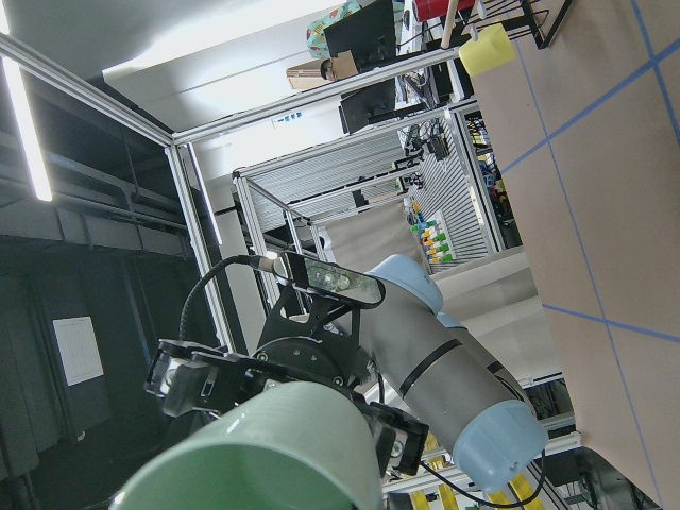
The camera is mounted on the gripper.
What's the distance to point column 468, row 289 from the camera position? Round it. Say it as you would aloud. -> Eighty inches.
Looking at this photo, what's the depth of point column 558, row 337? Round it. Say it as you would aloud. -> Fifty-four inches.
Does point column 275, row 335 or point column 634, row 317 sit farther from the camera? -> Point column 634, row 317.
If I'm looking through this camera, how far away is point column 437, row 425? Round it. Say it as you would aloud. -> Seventeen inches.
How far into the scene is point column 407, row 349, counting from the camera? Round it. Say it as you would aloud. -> Eighteen inches.
